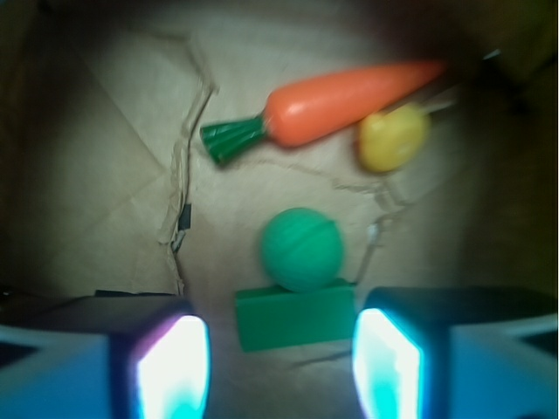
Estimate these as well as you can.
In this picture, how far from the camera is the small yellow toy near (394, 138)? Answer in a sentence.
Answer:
The small yellow toy near (394, 138) has a depth from the camera of 13.1 centimeters.
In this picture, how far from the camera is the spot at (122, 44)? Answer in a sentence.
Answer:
The spot at (122, 44) has a depth from the camera of 13.9 centimeters.
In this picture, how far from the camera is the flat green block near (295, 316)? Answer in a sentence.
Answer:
The flat green block near (295, 316) has a depth from the camera of 14.4 centimeters.
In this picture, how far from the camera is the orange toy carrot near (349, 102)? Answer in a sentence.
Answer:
The orange toy carrot near (349, 102) has a depth from the camera of 13.4 centimeters.
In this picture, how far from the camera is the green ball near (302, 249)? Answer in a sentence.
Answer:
The green ball near (302, 249) has a depth from the camera of 12.5 centimeters.
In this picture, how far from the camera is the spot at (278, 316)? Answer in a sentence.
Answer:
The spot at (278, 316) has a depth from the camera of 14.3 centimeters.
